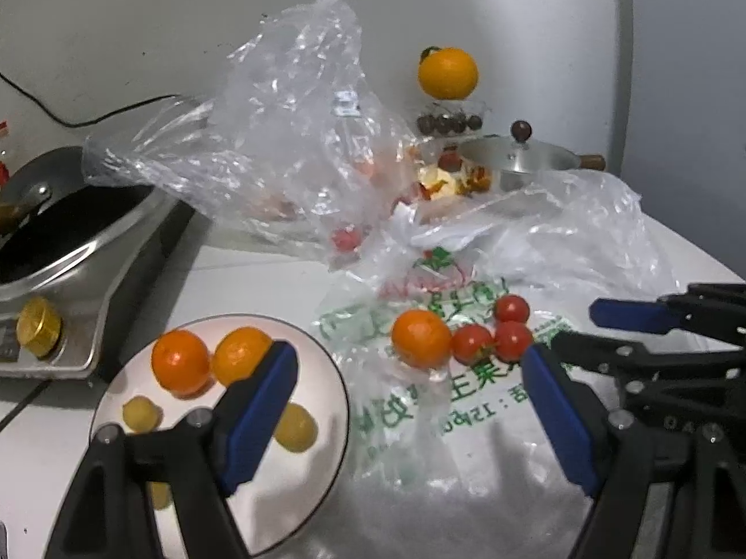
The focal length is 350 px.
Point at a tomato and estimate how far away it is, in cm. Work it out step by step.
Location: (473, 343)
Opposite edges: (452, 354), (490, 332)
Size in pixels = √((490 - 452)² + (354 - 332)²) = 44 px
Actual size ≈ 2.9 cm
Distance = focal length · actual size / size in pixels = 350 · 2.9 / 44 = 23.1 cm
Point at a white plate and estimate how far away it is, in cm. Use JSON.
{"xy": [317, 470], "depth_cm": 15.3}
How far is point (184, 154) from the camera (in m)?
0.34
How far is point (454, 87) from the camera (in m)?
0.49
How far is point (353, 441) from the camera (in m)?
0.18
